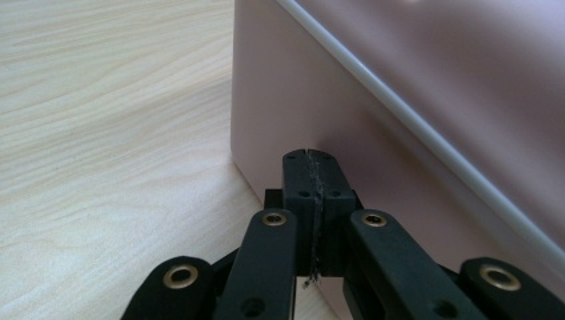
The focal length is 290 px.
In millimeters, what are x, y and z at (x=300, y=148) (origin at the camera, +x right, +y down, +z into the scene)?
(8, -4, 122)

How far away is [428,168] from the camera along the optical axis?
0.07 meters

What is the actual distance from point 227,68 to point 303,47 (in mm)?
174

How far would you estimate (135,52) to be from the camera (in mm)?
241

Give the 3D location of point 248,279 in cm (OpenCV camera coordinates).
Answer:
(-0.6, 2.3, 5.5)

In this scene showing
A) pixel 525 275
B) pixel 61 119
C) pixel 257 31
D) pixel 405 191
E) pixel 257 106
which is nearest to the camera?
pixel 525 275

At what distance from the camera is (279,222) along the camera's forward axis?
0.07 metres

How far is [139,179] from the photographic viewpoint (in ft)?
0.59

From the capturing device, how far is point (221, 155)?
0.20m

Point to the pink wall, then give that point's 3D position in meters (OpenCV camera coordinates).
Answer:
(280, 100), at (0.000, -0.024, 0.119)

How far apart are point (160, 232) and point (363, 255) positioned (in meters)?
0.13

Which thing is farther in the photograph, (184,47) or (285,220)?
(184,47)

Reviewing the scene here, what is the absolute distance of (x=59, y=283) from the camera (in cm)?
14.3

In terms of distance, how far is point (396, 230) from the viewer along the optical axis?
0.07m

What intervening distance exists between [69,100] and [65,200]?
80 millimetres

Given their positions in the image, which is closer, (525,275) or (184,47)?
(525,275)

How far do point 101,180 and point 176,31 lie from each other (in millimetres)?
161

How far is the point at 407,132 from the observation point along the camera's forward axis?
7.4cm
